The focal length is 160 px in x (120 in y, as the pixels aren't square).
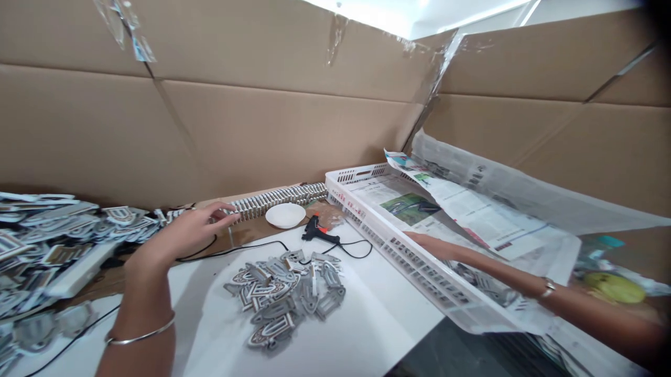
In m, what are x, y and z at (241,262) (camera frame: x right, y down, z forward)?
(-0.214, 0.246, 0.405)

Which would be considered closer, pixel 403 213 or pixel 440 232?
pixel 440 232

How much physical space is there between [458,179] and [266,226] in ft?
2.302

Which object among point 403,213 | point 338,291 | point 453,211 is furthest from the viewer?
point 403,213

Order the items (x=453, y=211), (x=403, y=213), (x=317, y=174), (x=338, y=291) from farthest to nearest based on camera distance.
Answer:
(x=317, y=174), (x=403, y=213), (x=453, y=211), (x=338, y=291)

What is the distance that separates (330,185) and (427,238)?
1.151ft

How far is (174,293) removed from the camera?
333mm

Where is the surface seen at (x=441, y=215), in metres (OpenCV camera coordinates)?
(0.387, 0.128, 0.566)

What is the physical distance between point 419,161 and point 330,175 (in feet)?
1.339

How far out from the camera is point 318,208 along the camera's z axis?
1.868ft

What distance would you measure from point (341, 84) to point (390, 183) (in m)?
0.503

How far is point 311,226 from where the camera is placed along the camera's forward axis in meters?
0.496

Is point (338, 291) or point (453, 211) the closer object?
point (338, 291)

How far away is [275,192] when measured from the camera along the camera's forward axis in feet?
1.870

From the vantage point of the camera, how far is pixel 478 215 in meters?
0.476

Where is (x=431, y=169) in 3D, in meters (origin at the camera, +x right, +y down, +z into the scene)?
(0.421, -0.097, 0.673)

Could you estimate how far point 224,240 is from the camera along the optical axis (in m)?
0.455

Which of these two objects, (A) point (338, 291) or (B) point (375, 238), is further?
(B) point (375, 238)

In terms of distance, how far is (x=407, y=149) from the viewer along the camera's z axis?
79.0 cm

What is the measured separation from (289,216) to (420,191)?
0.531m

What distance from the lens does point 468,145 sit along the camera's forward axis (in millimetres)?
566

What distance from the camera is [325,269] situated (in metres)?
0.365

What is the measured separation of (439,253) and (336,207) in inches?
12.93
